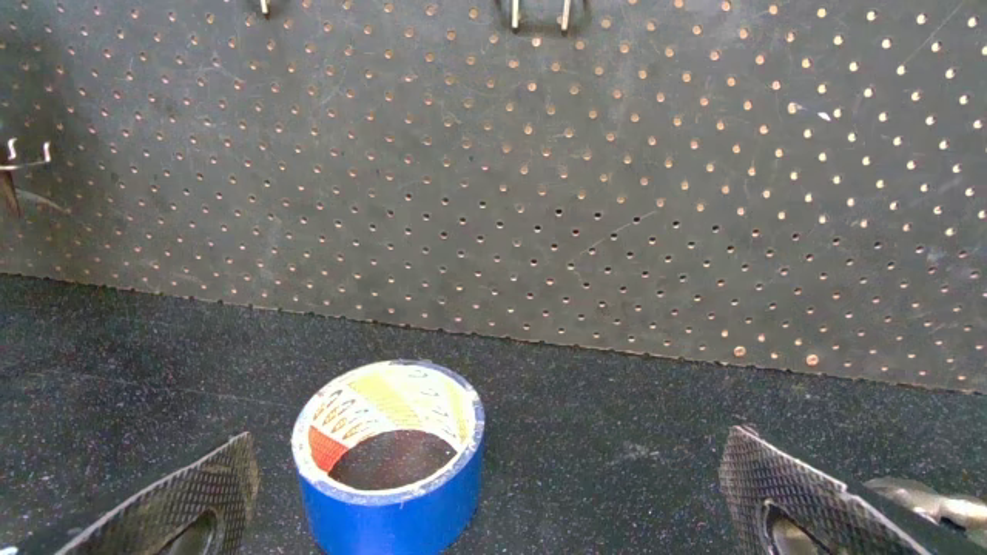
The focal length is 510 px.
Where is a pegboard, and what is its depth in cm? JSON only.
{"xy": [670, 182], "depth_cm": 31.7}
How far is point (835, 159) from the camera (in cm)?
29.7
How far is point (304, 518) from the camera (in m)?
0.25
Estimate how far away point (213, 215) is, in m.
0.38
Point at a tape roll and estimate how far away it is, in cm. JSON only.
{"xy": [389, 424], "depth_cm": 29.9}
